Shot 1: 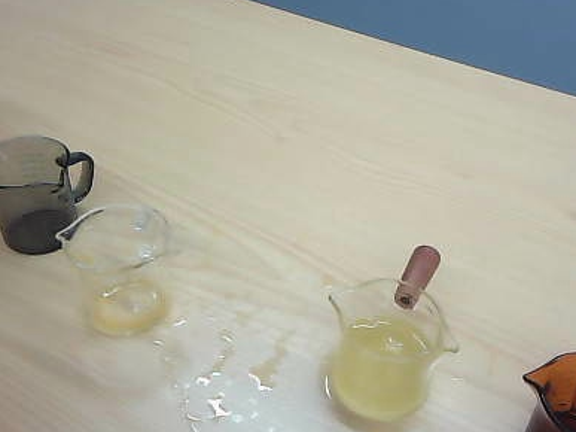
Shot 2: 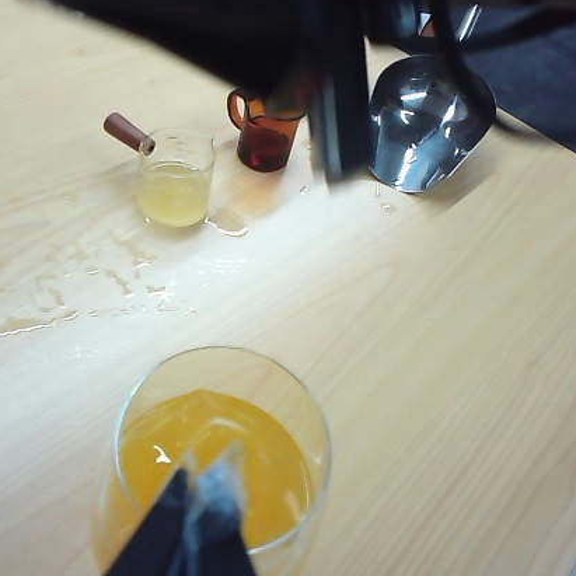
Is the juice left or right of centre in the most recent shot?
left
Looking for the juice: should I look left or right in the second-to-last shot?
right
